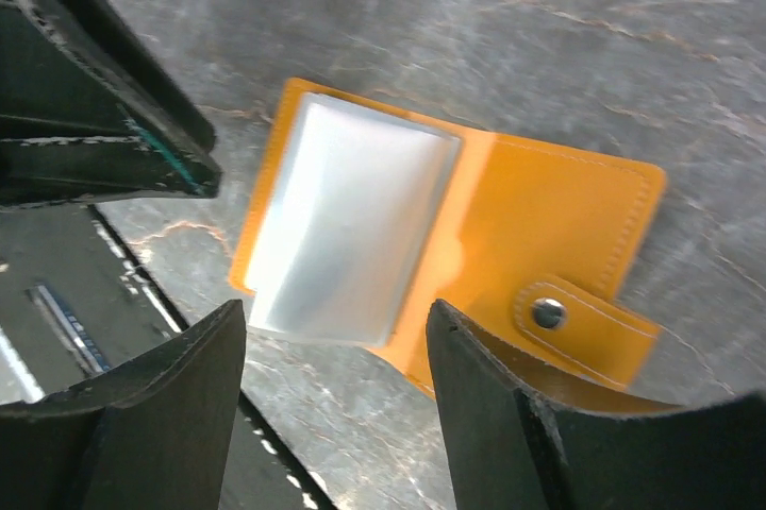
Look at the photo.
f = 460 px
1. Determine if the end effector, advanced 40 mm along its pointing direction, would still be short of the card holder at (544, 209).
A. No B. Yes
A
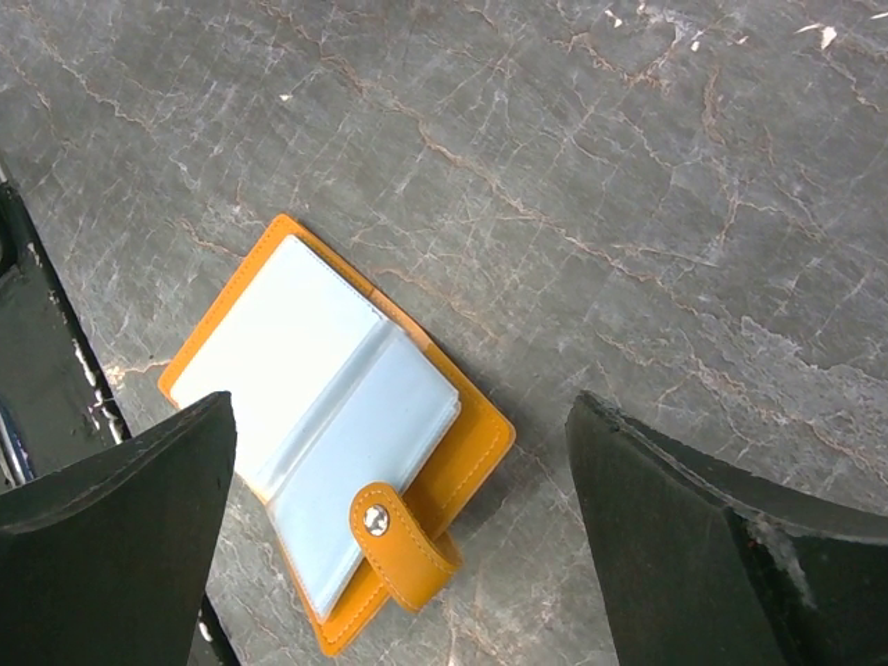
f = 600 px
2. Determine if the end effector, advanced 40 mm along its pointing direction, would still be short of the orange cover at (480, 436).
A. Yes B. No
B
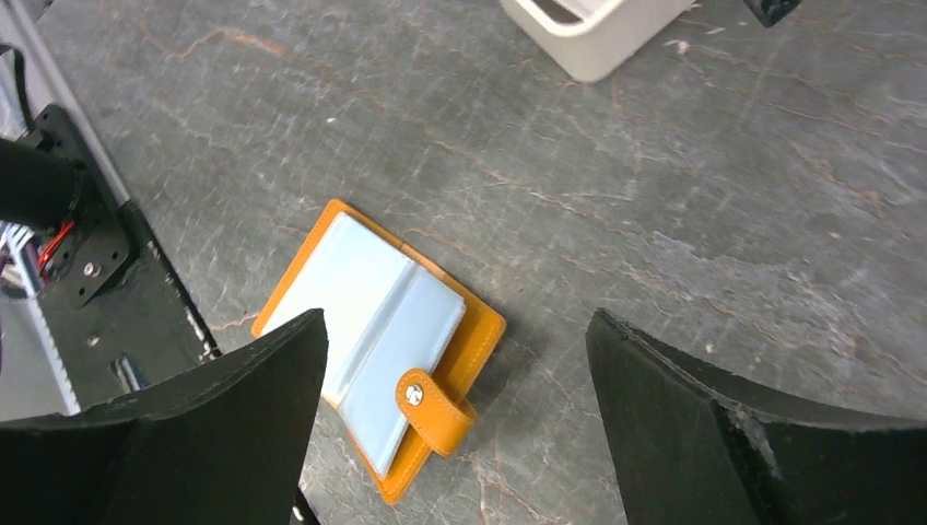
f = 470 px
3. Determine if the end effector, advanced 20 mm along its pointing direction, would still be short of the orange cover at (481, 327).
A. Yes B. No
A
